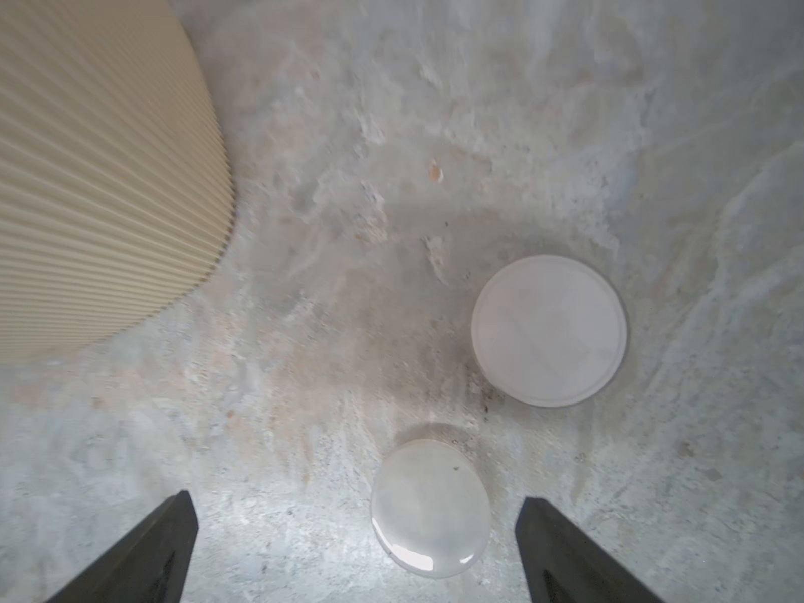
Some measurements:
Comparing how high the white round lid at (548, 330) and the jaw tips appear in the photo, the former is higher.
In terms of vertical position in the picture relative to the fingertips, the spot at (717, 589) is further down.
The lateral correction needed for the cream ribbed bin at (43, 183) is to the left.
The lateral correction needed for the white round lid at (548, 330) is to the right.
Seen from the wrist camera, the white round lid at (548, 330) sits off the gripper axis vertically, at 0.010 metres up.
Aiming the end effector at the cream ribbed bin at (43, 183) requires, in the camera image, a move up.
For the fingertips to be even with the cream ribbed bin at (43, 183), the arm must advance 0.050 metres.
